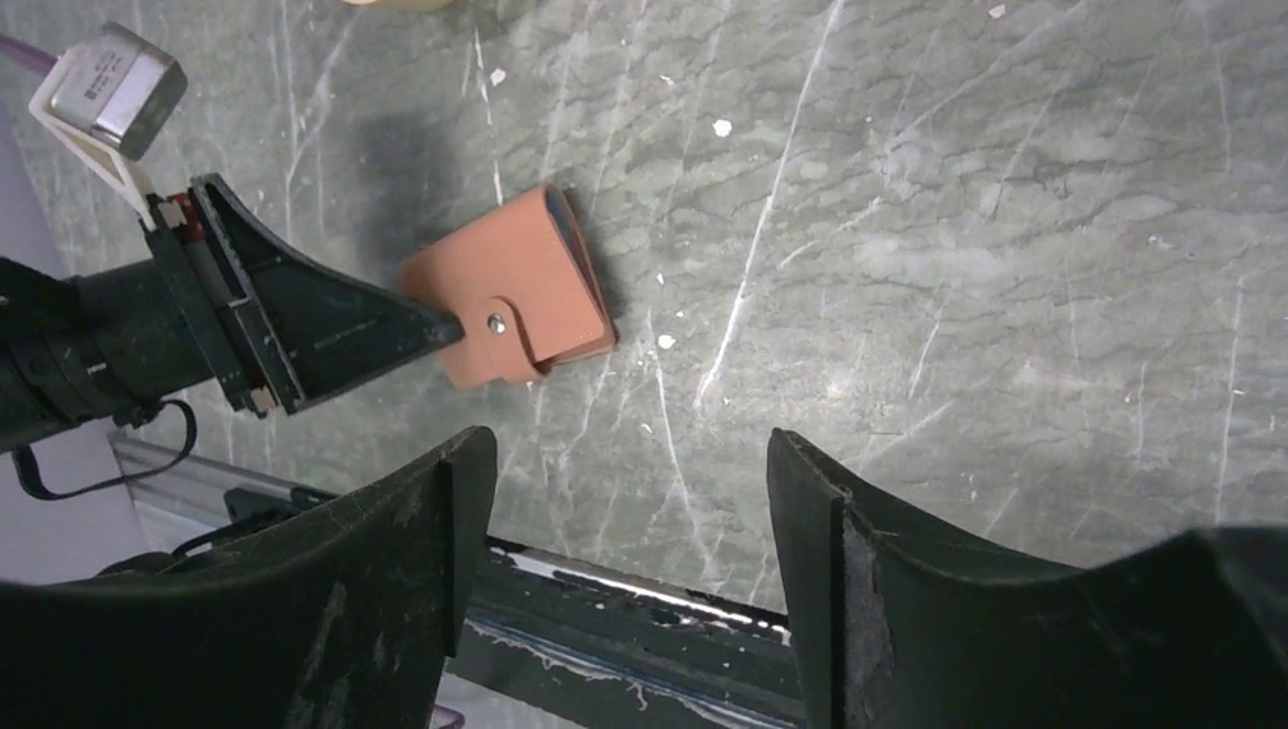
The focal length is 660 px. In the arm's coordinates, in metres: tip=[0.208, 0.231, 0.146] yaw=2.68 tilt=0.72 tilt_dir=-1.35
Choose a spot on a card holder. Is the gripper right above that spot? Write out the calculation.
Card holder: pixel (508, 272)
Spot straight below the gripper: (811, 307)
Error right in the image ≈ -0.136 m
Error up in the image ≈ 0.005 m
Image right, in the arm's axes = (cos(yaw), sin(yaw)) = (cos(2.68), sin(2.68)) = (-0.895, 0.445)
Image up, in the arm's axes = (-sin(yaw), cos(yaw)) = (-0.445, -0.895)
Move = error right × image right + error up × image up = -0.136 × (-0.895, 0.445) + 0.005 × (-0.445, -0.895) = (0.119, -0.065) m
Target = tip + move = (0.208, 0.231) + (0.119, -0.065) = (0.327, 0.166) m
Length of the move = √(0.119² + (-0.065)²) = 0.136 m
Lined up (within 0.02 m)? 0.136 ≥ 0.02, so no
